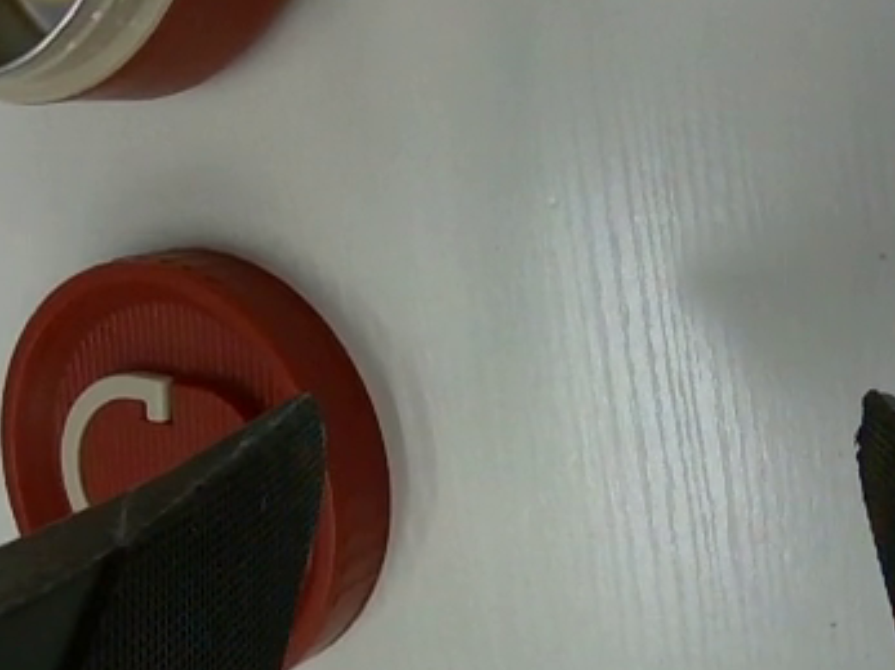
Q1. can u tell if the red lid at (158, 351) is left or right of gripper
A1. Left

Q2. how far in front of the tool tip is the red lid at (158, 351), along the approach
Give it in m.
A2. 0.072 m

